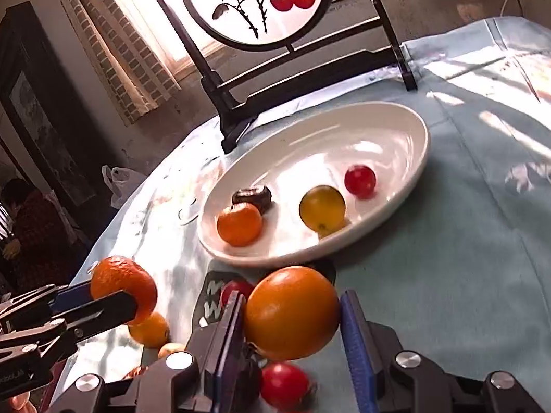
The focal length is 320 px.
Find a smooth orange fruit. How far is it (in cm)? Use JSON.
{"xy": [292, 312], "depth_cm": 10.9}
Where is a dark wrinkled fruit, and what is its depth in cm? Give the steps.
Position in the image: (257, 195)
Opposite edges: (236, 190), (272, 202)
Apparent size = √((272 - 236)² + (202 - 190)²) = 38 px
Actual size ≈ 4.1 cm
Depth = focal length × actual size / apparent size = 320 × 4.1 / 38 = 34.5 cm
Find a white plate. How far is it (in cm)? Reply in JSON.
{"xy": [384, 136], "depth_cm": 33.8}
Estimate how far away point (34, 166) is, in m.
1.557
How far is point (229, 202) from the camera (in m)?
0.384
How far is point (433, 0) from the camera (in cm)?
83.4
